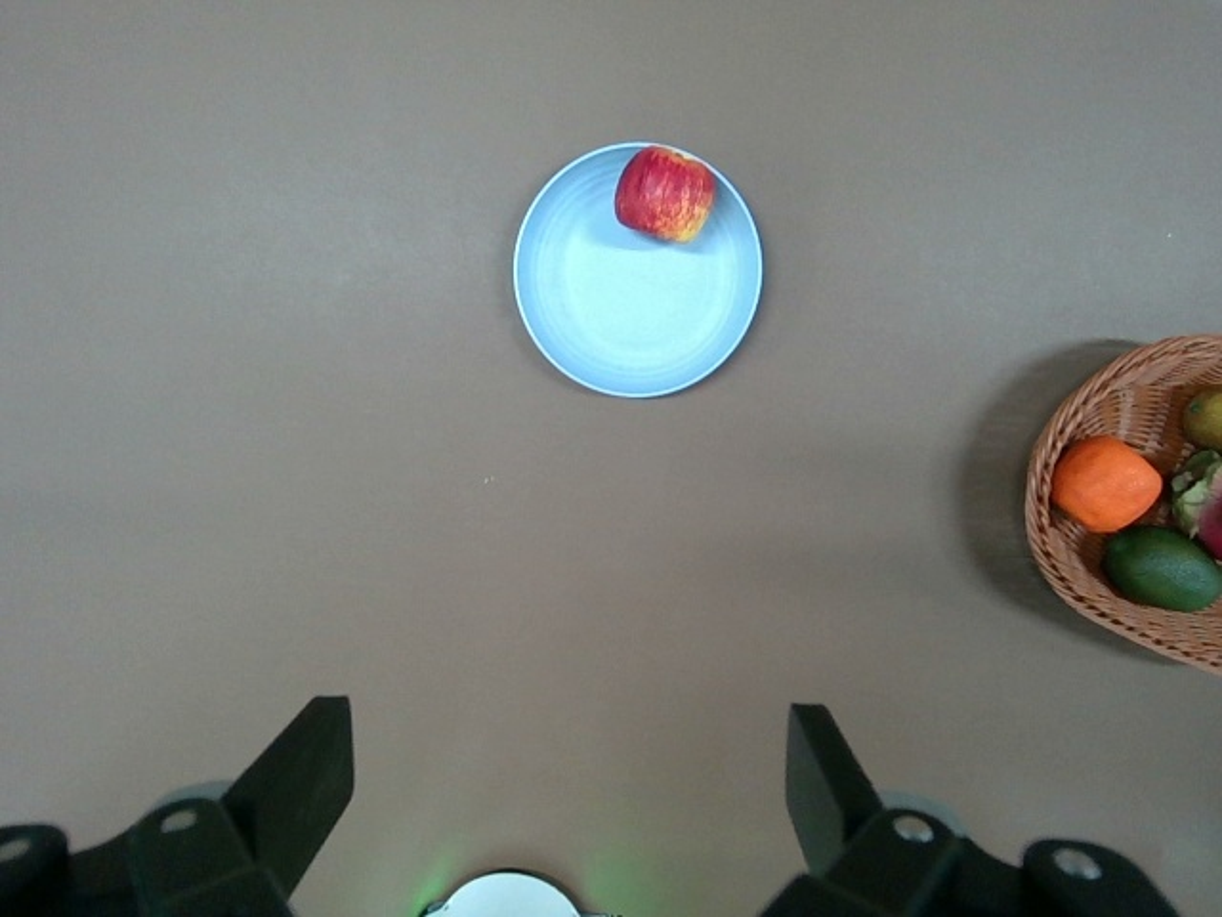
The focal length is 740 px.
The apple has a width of 7 cm.
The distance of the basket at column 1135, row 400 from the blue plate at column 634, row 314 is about 42 cm.
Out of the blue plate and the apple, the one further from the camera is the blue plate.
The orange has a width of 7 cm.
